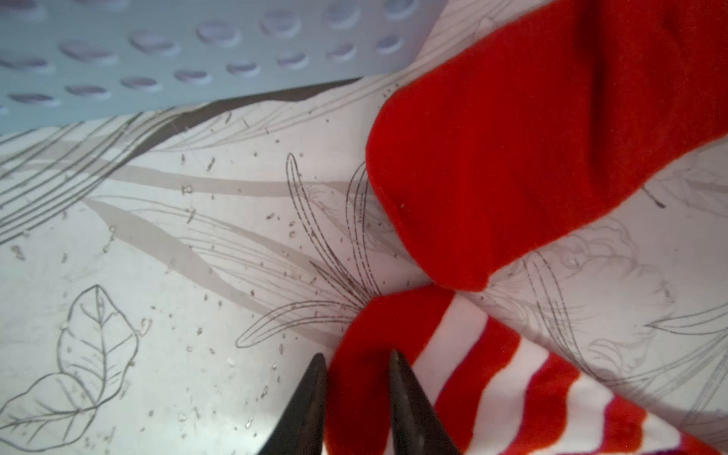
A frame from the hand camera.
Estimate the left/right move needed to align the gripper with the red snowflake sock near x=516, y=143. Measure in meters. My estimate is 0.06 meters to the right.
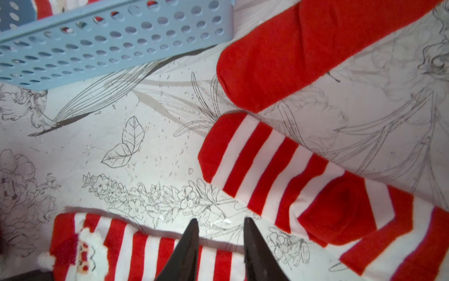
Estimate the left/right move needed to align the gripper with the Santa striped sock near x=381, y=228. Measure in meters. My estimate is 0.13 meters to the right.
